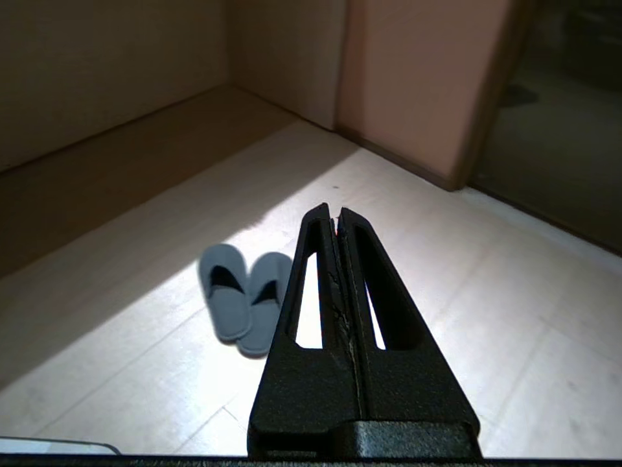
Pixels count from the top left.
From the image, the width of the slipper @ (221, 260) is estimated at 0.089 m.
